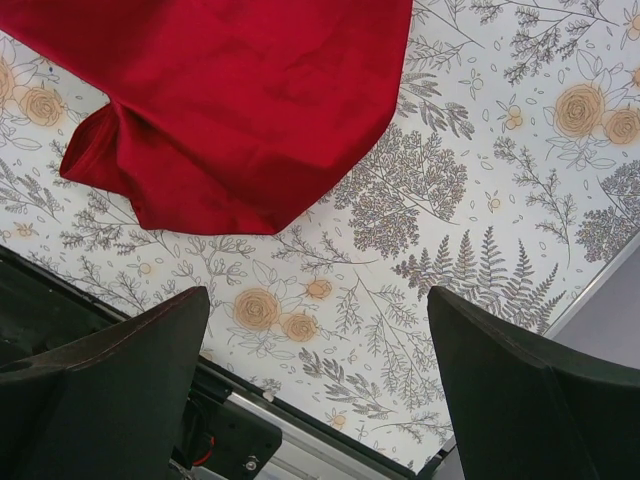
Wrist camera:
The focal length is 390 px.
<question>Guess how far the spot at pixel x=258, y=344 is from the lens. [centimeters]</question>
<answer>It's 34.4 centimeters away.</answer>
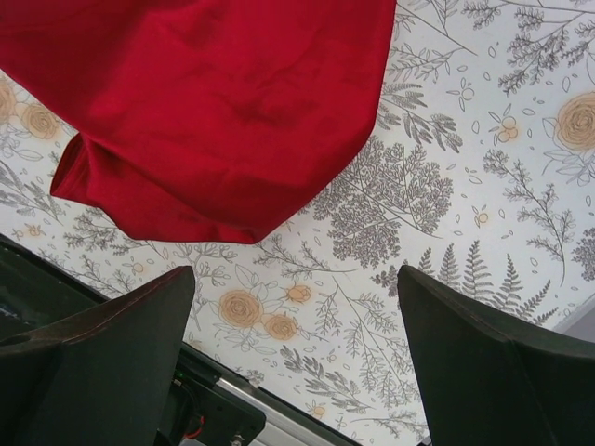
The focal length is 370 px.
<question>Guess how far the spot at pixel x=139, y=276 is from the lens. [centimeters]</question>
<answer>It's 32.5 centimeters away.</answer>
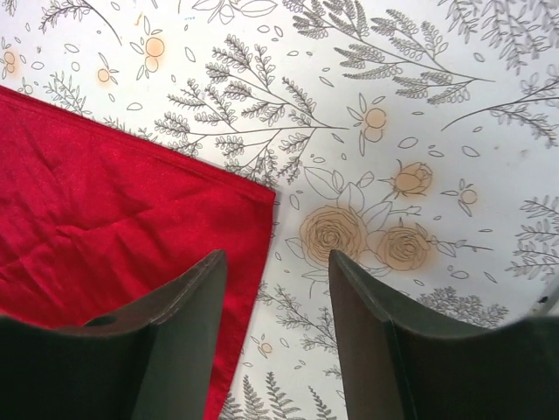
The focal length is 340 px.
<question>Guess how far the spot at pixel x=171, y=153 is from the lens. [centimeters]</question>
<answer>It's 21.9 centimeters away.</answer>
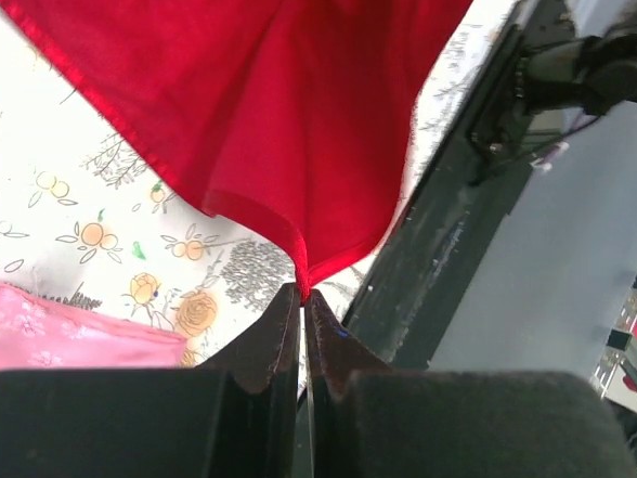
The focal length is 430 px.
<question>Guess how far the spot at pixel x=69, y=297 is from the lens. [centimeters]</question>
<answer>It's 23.4 centimeters away.</answer>
